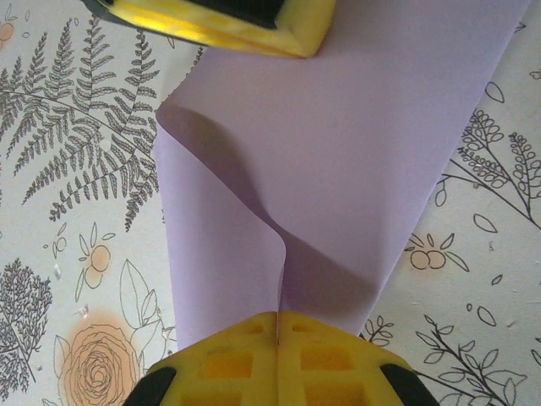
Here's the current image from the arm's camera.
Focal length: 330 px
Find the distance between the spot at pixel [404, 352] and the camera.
89 millimeters
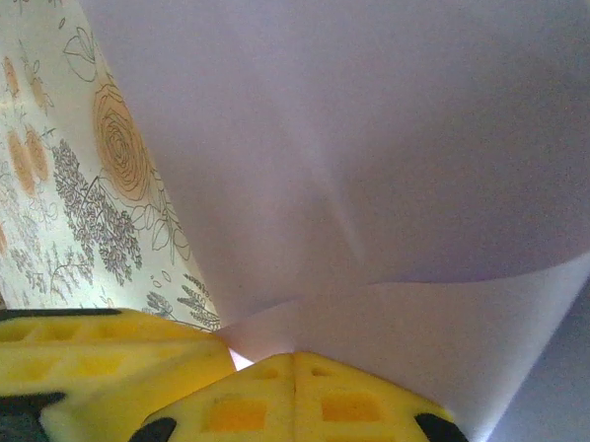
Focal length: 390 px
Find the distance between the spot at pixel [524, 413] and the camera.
56 millimeters
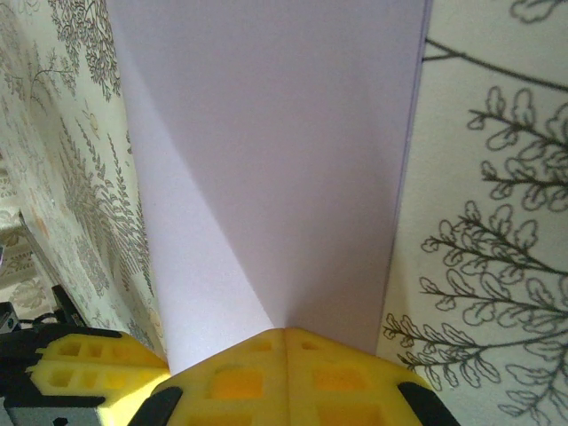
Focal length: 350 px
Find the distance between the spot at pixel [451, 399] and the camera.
62 millimeters
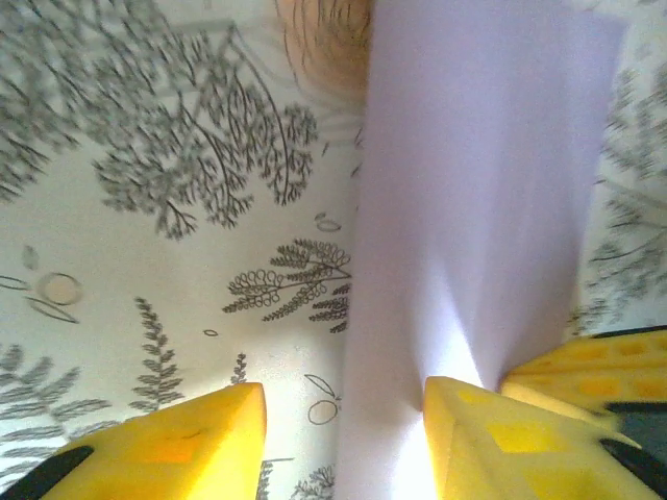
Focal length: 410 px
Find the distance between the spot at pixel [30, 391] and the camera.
90 millimeters
